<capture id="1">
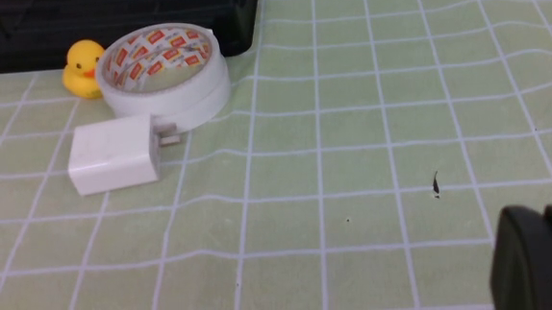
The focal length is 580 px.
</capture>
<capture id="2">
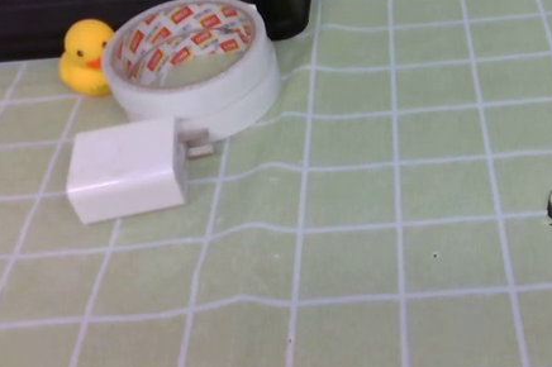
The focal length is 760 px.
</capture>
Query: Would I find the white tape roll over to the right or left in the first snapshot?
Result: Left.
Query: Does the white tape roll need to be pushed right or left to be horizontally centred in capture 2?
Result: Right.
